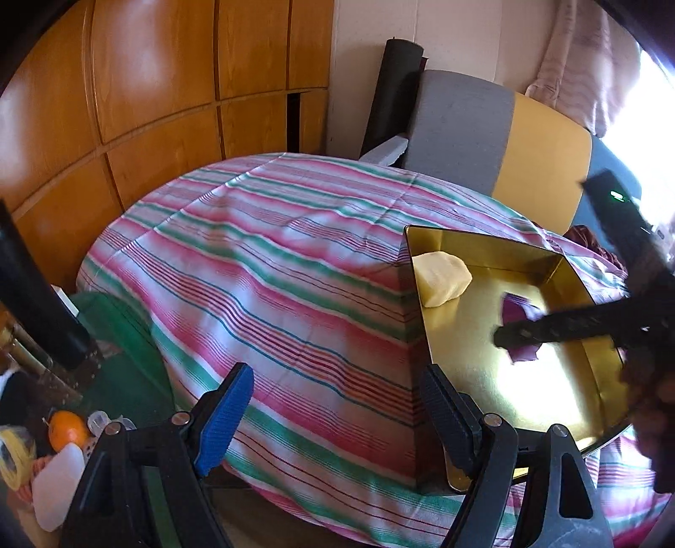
Check whether the distance from the camera to pixel column 475, row 229 exceeds 8 inches. yes
Now find how far pixel column 475, row 229 is from pixel column 136, row 433. Answer in inches. A rough figure will do. 19 inches
What's the spatial distance between pixel column 496, row 273 and pixel column 454, row 440? Answer in inches. A rough figure will do. 12 inches
Would you say pixel column 494, row 381 lies more than 20 inches from where the camera is? no
Checking: how far is pixel column 496, row 273 from my camera right now? Answer in inches. A rough figure will do. 12 inches
Distance, pixel column 382, row 456 to pixel column 494, row 381? Answer in inches. A rough figure will do. 5 inches
